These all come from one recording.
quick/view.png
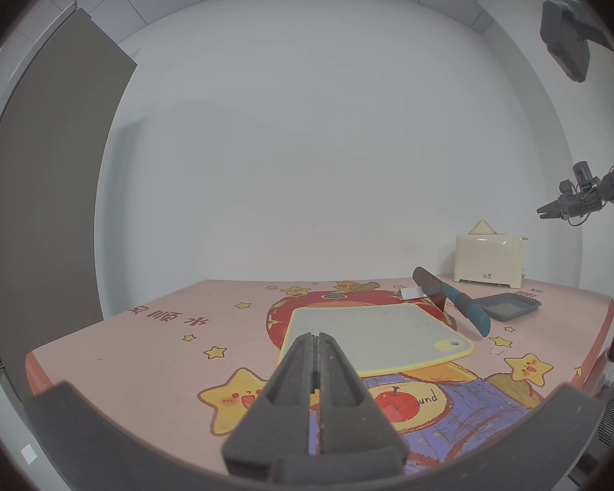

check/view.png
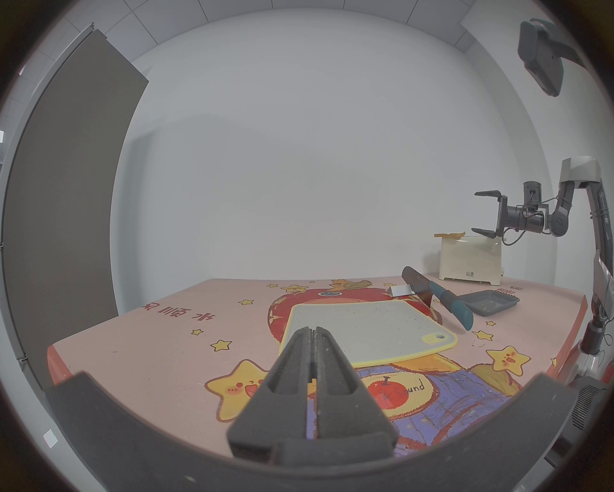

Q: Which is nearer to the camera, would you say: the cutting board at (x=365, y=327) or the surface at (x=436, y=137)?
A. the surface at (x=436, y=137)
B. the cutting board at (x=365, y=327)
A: B
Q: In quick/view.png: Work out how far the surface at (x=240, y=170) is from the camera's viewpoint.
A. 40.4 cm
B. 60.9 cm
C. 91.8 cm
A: B
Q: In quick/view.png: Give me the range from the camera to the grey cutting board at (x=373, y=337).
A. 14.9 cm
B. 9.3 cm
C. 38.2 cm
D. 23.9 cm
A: D
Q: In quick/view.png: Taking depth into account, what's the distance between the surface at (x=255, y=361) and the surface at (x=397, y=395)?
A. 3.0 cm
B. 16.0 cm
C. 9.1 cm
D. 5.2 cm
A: B
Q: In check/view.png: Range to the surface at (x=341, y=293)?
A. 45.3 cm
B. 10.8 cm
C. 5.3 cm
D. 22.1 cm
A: A
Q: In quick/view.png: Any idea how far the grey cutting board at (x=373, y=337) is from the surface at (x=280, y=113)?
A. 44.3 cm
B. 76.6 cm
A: B
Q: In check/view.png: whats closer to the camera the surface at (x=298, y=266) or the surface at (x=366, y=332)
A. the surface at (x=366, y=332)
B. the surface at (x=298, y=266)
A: A
